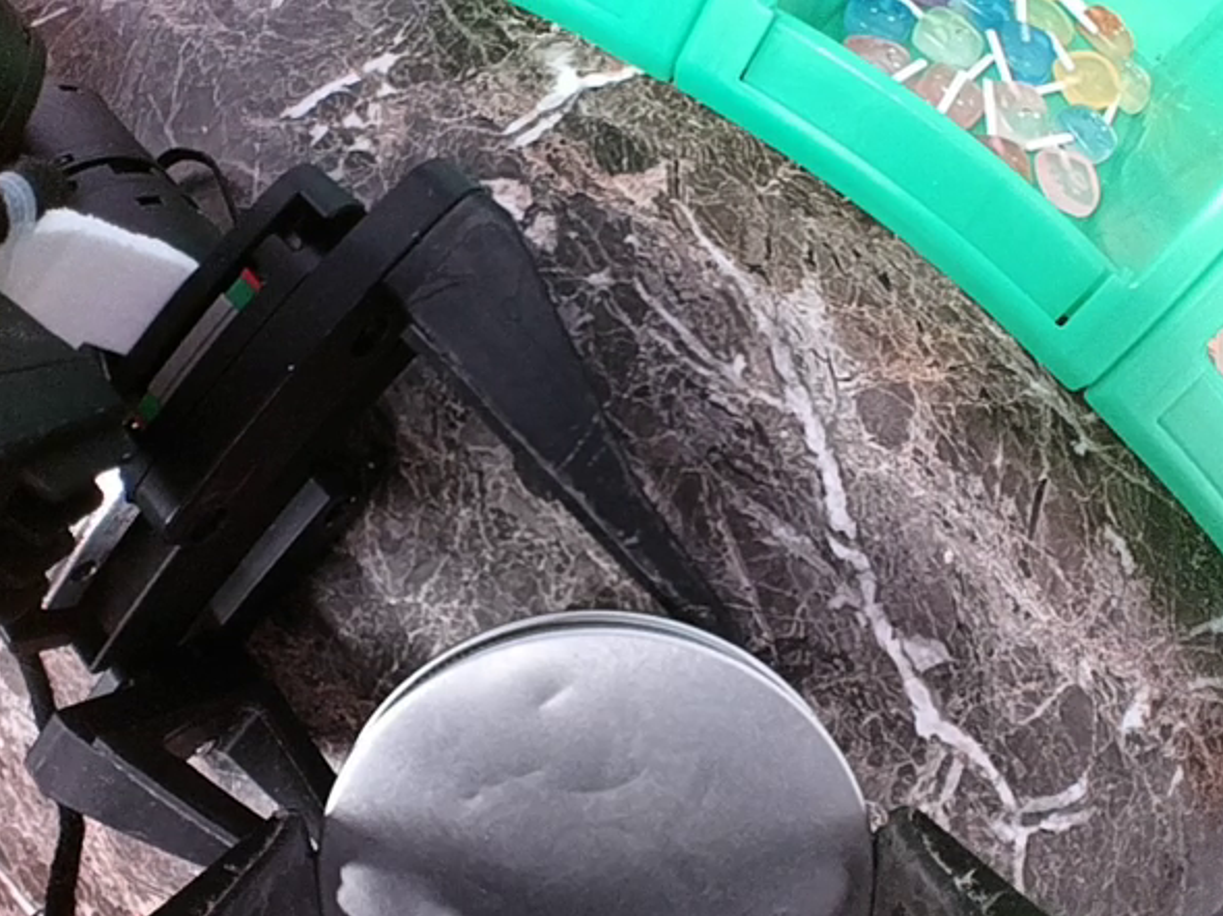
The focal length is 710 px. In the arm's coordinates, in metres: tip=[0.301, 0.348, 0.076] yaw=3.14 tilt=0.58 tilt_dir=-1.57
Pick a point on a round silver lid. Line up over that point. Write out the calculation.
Round silver lid: at (595, 805)
Where the gripper would land: (594, 857)
Error right in the image ≈ 0.000 m
Error up in the image ≈ 0.009 m
Image right, in the arm's axes = (cos(yaw), sin(yaw)) = (cos(3.14), sin(3.14)) = (-1.000, 0.002)
Image up, in the arm's axes = (-sin(yaw), cos(yaw)) = (-0.002, -1.000)
Move = error right × image right + error up × image up = 0.000 × (-1.000, 0.002) + 0.009 × (-0.002, -1.000) = (0.000, -0.009) m
Target = tip + move = (0.301, 0.348) + (0.000, -0.009) = (0.301, 0.339) m
Length of the move = √(0.000² + (-0.009)²) = 0.009 m
Lined up before moving (within 0.02 m)? 0.009 < 0.02, so yes
